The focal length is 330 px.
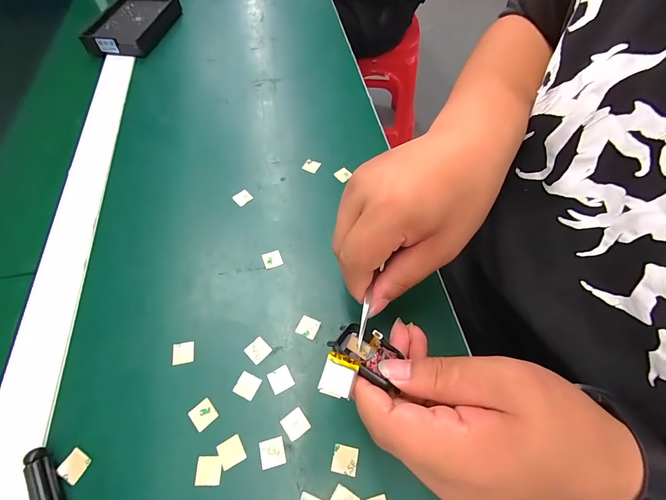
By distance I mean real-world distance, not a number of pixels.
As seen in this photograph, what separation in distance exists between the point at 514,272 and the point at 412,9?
98.2 centimetres

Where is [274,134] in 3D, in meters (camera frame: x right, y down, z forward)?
(-0.067, -0.130, 0.371)

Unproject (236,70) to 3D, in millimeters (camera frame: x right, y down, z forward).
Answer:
(-132, -243, 443)

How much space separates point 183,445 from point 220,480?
0.034 m

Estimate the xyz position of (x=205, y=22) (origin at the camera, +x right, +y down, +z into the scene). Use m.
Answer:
(-0.196, -0.350, 0.499)

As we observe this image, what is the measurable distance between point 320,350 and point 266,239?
111 millimetres

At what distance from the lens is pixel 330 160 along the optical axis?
35.4 cm

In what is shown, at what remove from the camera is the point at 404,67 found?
109.8cm

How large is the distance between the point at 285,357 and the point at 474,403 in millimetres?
130

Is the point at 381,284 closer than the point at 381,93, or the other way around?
the point at 381,284

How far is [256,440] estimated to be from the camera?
218mm

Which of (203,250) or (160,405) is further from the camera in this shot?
(203,250)

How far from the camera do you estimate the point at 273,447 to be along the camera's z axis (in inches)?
8.52

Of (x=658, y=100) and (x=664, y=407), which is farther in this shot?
(x=664, y=407)

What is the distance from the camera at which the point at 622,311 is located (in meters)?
0.223

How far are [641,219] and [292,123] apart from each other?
321 millimetres

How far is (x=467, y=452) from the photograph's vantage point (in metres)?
0.155

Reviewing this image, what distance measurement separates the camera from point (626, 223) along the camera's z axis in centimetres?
20.8

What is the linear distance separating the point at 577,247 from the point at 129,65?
566mm

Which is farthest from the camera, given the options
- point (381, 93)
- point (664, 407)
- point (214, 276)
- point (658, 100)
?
point (381, 93)

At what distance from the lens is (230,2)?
1.773ft

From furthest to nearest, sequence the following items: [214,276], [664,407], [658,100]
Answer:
[214,276] → [664,407] → [658,100]

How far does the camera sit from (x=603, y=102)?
8.05 inches
